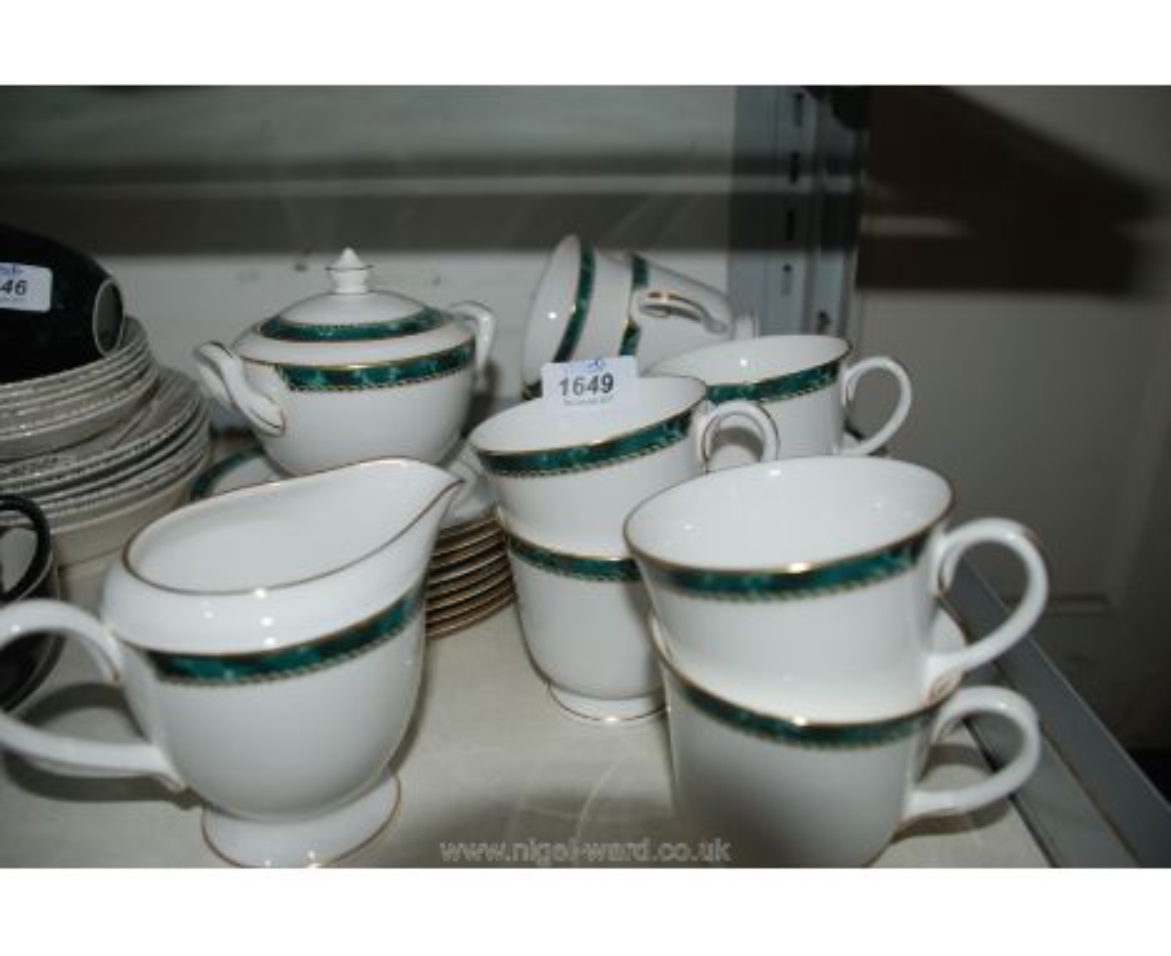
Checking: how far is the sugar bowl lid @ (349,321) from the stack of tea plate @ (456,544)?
approx. 10.5cm
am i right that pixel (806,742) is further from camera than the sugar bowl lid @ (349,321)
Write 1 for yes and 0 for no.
0
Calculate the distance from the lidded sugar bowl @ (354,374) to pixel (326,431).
approx. 3.1cm
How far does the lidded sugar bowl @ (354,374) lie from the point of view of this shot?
approx. 56.8cm
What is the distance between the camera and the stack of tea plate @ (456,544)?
approx. 57.2cm
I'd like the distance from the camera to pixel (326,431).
approx. 58.2cm
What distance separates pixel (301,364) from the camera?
approx. 56.9cm
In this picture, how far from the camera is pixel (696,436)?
approx. 52.8cm
